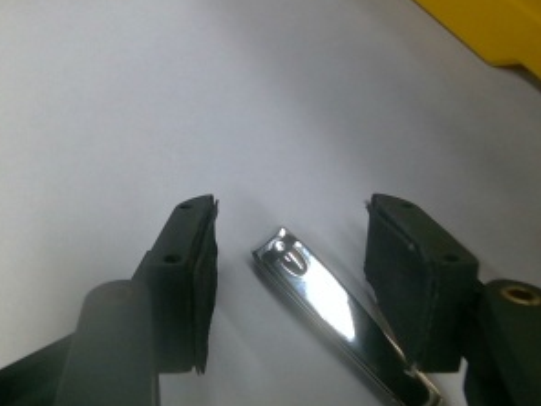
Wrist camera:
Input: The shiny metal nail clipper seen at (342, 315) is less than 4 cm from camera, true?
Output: no
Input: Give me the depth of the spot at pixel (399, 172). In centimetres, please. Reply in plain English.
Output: The distance from the camera to the spot at pixel (399, 172) is 12 cm.
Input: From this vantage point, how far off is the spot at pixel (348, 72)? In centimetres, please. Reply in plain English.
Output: In this image, the depth of the spot at pixel (348, 72) is roughly 14 cm.
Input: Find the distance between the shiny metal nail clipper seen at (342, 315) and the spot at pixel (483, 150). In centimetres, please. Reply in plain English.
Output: The estimated distance from the spot at pixel (483, 150) to the shiny metal nail clipper seen at (342, 315) is 7 cm.
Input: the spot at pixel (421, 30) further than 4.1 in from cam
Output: yes
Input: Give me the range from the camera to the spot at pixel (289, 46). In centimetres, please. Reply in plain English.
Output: The camera sees the spot at pixel (289, 46) at a depth of 15 cm.
